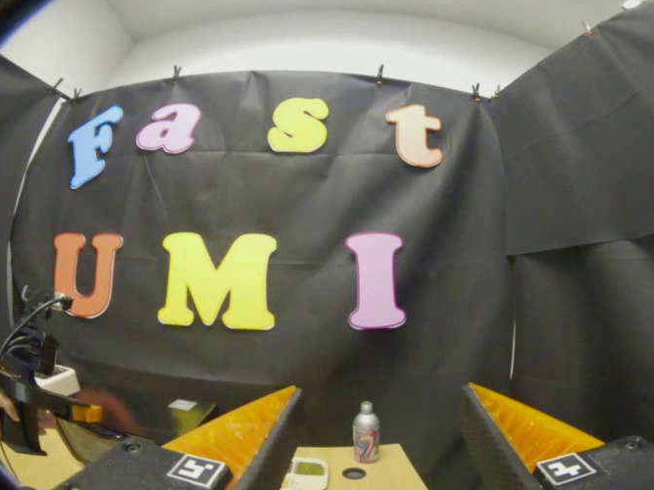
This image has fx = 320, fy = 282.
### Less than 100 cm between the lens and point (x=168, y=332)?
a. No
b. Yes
b

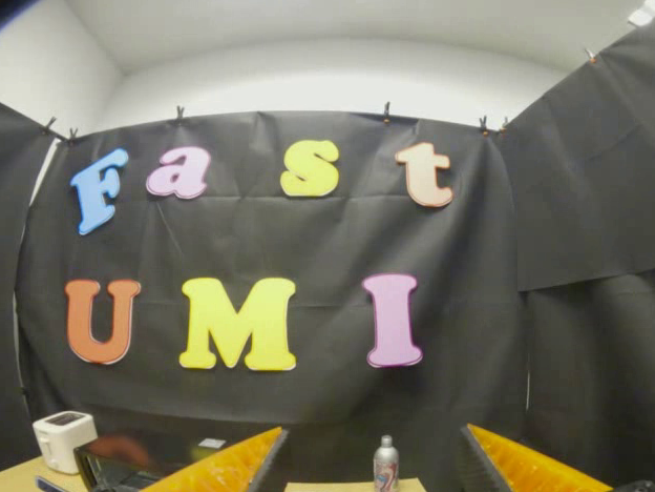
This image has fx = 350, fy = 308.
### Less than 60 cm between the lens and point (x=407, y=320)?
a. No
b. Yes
a

